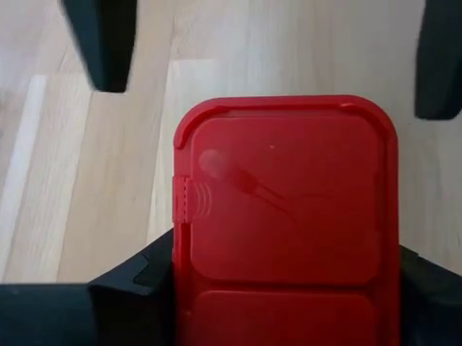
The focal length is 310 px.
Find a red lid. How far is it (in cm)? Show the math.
Position in the image: (284, 201)
Endpoints: (172, 220), (397, 220)
Apparent span = 397 - 172 = 225 px
Physical span: about 4.5 cm
Distance from the camera = focal length * physical span / apparent span = 310 * 4.5 / 225 = 6.2 cm
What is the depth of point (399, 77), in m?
0.15
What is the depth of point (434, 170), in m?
0.14
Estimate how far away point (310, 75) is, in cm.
15.7
